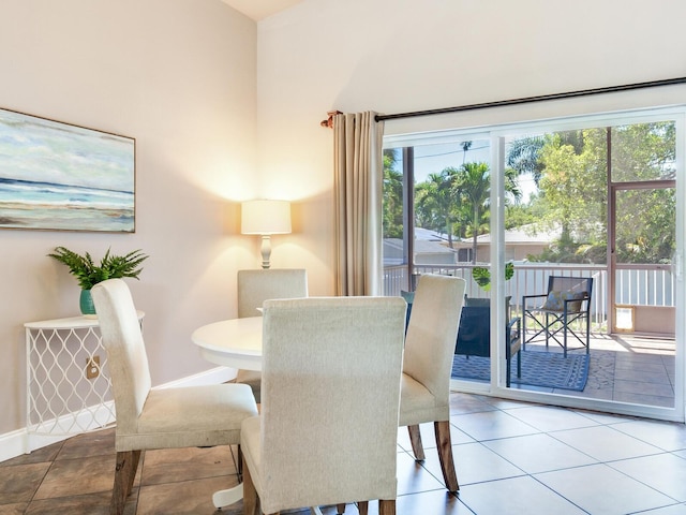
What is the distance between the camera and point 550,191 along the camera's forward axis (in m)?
3.42

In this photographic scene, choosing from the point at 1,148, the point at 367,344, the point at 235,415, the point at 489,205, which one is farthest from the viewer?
the point at 489,205

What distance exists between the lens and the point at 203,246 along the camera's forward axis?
12.8 feet

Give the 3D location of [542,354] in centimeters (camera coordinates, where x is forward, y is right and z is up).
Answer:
(354, 145, -71)

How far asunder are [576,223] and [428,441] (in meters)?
1.79

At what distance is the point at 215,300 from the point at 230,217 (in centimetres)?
73

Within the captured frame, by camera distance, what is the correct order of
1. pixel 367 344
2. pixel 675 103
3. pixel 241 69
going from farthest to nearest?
pixel 241 69 → pixel 675 103 → pixel 367 344

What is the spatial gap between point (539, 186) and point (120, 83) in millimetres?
2940

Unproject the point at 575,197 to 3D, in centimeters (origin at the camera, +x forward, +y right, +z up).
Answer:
(335, 160, 41)

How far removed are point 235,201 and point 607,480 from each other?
3.30m

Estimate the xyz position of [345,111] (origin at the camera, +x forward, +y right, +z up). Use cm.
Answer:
(408, 2, 123)

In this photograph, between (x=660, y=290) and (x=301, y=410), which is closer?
(x=301, y=410)

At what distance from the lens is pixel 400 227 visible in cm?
399

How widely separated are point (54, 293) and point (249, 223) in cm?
155

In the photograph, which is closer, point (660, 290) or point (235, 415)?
point (235, 415)

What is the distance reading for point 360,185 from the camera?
12.5 ft

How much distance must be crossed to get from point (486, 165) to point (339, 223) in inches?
47.7

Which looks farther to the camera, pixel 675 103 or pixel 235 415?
pixel 675 103

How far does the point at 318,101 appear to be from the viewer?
420 centimetres

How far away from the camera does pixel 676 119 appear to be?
3.05 metres

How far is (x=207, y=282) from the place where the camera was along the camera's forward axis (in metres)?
3.95

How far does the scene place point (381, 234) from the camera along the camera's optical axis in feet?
12.8

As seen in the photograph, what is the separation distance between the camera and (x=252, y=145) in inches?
174
